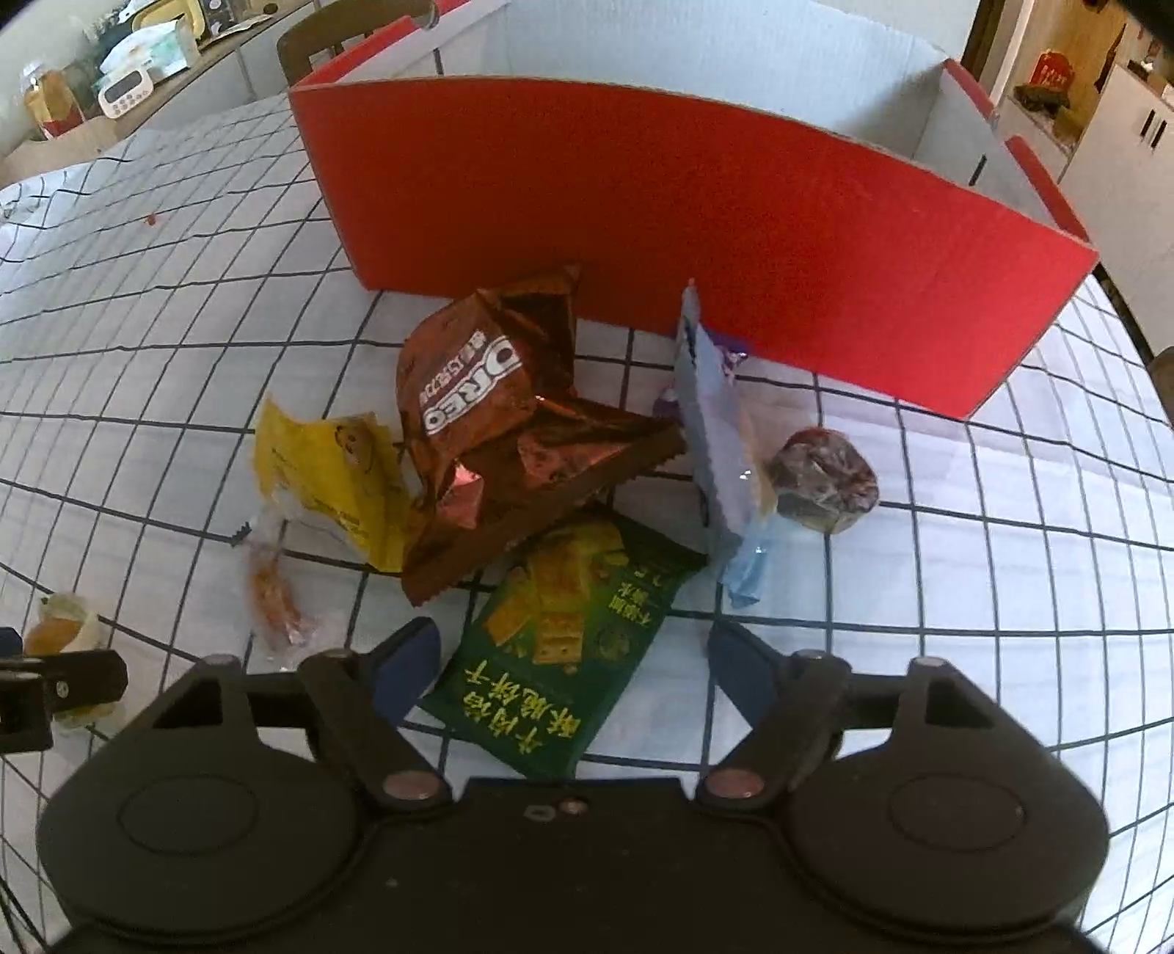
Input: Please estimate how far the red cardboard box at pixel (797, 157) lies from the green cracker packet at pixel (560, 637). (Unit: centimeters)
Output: 14.8 cm
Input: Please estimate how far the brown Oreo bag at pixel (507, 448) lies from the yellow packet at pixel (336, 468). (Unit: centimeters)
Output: 5.4 cm
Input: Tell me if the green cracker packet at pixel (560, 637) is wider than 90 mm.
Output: no
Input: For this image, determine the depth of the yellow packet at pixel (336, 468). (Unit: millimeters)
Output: 150 mm
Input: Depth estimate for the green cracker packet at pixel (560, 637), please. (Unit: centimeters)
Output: 14.9 cm
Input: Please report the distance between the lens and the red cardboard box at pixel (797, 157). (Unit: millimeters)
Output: 117 mm
